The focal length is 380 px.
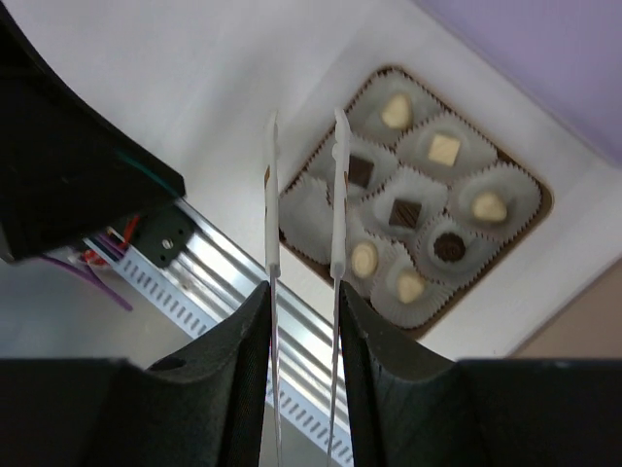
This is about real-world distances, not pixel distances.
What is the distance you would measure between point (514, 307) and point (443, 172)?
155 mm

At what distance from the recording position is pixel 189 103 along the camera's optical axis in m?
0.403

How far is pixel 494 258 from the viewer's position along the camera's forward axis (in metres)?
0.332

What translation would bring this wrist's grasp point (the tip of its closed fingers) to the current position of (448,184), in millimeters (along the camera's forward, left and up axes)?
(186, -125, 65)

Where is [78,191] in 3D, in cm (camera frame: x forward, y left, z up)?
(14.6, 9.0, 1.7)

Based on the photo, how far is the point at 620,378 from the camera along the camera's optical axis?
0.034m

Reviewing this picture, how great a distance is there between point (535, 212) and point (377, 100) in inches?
6.63

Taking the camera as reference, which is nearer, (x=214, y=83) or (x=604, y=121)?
(x=604, y=121)

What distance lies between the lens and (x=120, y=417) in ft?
0.116

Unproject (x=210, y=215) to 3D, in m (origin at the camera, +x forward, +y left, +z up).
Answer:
(0.423, 0.110, 0.021)

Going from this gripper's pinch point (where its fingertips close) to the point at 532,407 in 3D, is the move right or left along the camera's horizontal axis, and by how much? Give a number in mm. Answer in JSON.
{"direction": "right", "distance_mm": 21}

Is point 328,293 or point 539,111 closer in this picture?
point 539,111

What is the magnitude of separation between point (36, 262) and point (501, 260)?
1.777ft

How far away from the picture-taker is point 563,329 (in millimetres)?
360

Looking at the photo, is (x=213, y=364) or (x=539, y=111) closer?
(x=213, y=364)

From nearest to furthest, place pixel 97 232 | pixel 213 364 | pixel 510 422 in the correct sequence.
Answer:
pixel 510 422, pixel 213 364, pixel 97 232

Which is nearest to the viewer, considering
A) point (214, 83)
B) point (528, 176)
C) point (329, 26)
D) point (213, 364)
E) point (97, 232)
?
point (213, 364)

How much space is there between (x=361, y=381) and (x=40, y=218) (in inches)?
4.92

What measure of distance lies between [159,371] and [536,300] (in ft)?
1.280

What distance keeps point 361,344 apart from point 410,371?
20 mm

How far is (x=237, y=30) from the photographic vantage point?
1.236ft

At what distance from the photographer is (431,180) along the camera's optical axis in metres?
0.342

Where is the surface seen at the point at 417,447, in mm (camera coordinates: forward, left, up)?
(53, -15, -30)

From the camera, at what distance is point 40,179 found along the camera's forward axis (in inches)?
5.22

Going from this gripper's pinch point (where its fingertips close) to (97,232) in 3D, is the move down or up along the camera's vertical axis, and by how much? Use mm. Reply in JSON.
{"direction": "up", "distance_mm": 22}

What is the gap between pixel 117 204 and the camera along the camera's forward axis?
6.41 inches

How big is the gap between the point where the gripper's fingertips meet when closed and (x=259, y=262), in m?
0.277
